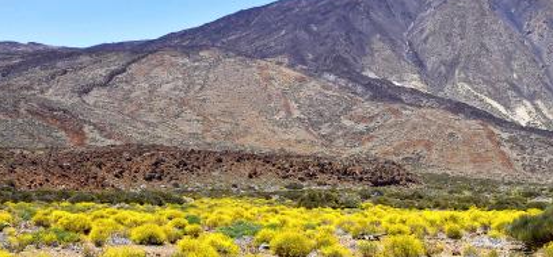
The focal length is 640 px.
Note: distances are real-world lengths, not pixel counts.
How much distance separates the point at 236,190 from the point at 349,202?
1288 cm

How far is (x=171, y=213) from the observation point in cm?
2413

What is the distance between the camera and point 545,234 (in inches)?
592

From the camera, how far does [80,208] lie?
28.4 m

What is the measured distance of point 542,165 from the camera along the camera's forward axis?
73592mm

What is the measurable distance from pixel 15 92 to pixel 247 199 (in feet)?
170

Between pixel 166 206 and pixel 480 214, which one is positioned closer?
pixel 480 214

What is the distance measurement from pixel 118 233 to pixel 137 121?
6182 cm

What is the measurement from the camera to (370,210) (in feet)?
96.1

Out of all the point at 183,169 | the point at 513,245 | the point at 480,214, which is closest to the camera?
the point at 513,245

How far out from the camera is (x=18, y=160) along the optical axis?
4704 cm

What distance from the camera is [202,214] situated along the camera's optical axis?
25151mm

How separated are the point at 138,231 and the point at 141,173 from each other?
1276 inches

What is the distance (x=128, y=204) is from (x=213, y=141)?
43.7 meters

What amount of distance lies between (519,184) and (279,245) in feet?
159

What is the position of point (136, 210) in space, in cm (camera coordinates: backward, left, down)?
(-2894, 619, 363)

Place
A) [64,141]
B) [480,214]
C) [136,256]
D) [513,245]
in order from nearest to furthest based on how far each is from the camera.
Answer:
[136,256] < [513,245] < [480,214] < [64,141]

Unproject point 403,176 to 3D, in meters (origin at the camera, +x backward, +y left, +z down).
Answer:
(-55.39, -11.02, 4.19)

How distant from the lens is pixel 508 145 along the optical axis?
7824 centimetres

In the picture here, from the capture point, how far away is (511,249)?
15.4 metres

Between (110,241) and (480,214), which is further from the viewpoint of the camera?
(480,214)

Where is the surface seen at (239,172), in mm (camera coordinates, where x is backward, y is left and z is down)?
(-52516, 3004, 3574)

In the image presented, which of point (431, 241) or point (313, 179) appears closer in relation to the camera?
point (431, 241)
